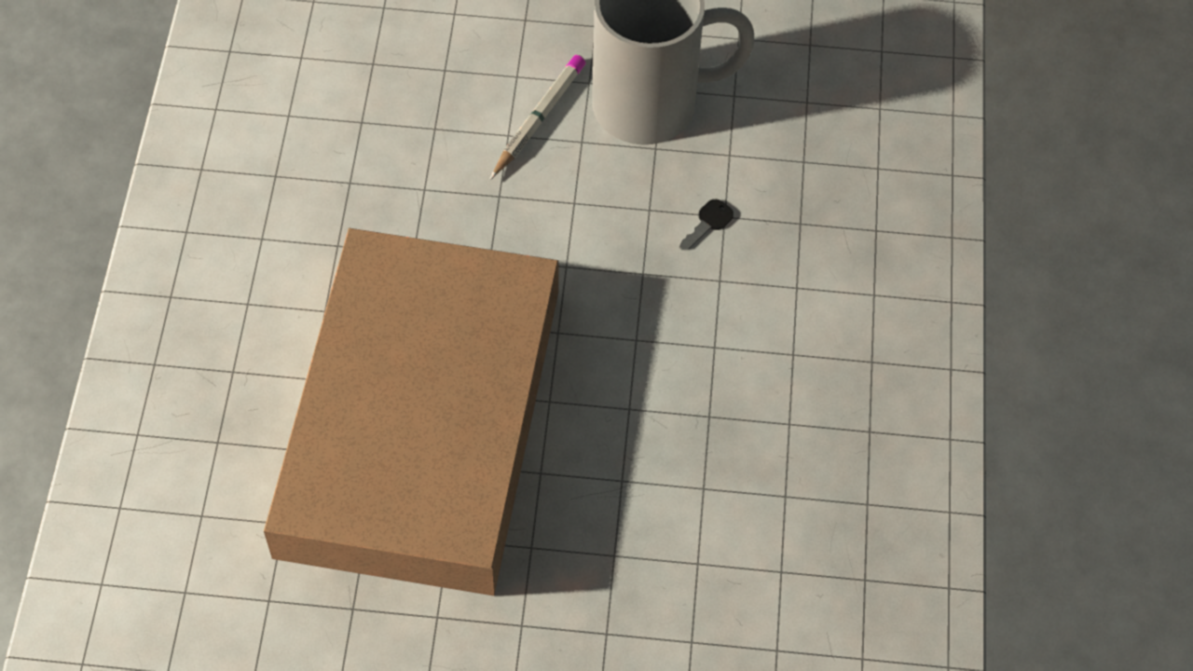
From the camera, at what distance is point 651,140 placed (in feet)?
4.38

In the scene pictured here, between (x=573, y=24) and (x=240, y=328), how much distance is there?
325 millimetres

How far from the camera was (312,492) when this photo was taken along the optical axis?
1.16 meters

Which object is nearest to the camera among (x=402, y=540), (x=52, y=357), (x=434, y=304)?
(x=402, y=540)

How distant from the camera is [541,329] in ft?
3.99

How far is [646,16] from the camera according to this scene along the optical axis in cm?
132.7

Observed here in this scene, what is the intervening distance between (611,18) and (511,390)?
0.909 feet

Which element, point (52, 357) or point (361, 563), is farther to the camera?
point (52, 357)

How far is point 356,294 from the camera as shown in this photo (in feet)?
4.03

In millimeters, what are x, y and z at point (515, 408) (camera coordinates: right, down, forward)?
(-48, 44, 1189)

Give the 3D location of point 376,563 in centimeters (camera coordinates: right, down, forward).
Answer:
(-12.9, 13.3, 116.0)

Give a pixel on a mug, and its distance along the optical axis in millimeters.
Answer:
(659,74), 1273 millimeters

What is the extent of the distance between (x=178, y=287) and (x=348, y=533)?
231mm

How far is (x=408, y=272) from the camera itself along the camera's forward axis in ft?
4.06

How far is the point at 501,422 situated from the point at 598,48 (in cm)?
26.3

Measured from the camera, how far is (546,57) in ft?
4.51

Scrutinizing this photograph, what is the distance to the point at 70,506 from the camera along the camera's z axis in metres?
1.20

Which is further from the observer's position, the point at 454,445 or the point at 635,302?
the point at 635,302

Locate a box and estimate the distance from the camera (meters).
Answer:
[416,413], 1.187 meters
